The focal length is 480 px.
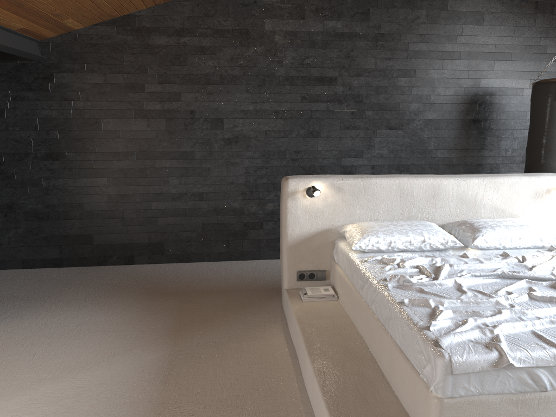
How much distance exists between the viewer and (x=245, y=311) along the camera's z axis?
4.01 meters

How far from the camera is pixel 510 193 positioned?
4.02m

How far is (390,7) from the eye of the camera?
505 centimetres

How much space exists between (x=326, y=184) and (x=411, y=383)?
6.13ft

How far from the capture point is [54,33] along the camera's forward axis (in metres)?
4.58

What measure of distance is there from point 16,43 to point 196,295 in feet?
8.79

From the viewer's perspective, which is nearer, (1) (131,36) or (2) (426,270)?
(2) (426,270)

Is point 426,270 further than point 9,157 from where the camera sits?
No

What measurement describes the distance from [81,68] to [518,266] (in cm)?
425

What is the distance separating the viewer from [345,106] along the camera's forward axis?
5.19 m

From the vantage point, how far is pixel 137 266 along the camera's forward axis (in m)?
5.14

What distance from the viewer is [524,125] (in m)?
5.52

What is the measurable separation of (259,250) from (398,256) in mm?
2260

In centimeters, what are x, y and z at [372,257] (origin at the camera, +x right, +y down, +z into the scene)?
(64, 34, 328)

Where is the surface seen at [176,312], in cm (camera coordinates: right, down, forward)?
(-84, 87, 398)

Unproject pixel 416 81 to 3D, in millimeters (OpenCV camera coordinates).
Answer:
(1511, -1370, 5246)

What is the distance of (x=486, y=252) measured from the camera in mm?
3510

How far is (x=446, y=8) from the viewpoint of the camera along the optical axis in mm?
5135

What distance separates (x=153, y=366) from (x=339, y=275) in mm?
1486

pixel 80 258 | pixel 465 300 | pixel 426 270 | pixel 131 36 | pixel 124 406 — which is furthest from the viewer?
pixel 80 258

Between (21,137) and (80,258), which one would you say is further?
(80,258)

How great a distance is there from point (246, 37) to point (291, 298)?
274cm

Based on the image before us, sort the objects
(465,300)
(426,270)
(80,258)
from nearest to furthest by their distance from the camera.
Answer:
(465,300)
(426,270)
(80,258)
